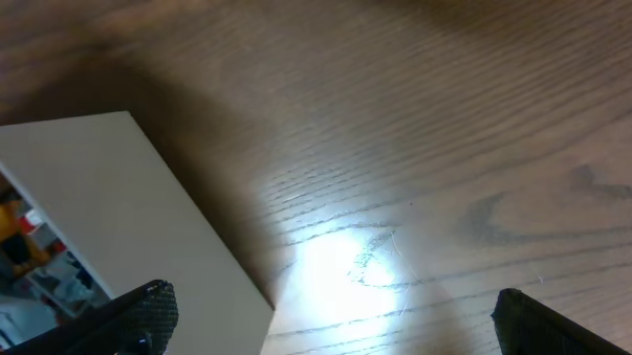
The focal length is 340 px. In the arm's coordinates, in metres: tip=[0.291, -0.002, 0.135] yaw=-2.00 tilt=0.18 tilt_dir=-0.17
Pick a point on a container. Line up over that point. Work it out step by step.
Container: at (115, 209)
Spot straight below the gripper: (343, 183)
Offset right in the picture ≈ -0.124 m
Offset up in the picture ≈ -0.002 m
Picture right, in the arm's axes = (cos(yaw), sin(yaw)) = (cos(-2.00), sin(-2.00)) = (-0.416, -0.909)
Picture up, in the arm's axes = (-sin(yaw), cos(yaw)) = (0.909, -0.416)
Move = offset right × picture right + offset up × picture up = -0.124 × (-0.416, -0.909) + (-0.002) × (0.909, -0.416) = (0.050, 0.114) m
Target = tip + move = (0.291, -0.002) + (0.050, 0.114) = (0.341, 0.112) m
Length of the move = √(0.050² + 0.114²) = 0.124 m
Already lined up (within 0.02 m)? 0.124 ≥ 0.02, so no
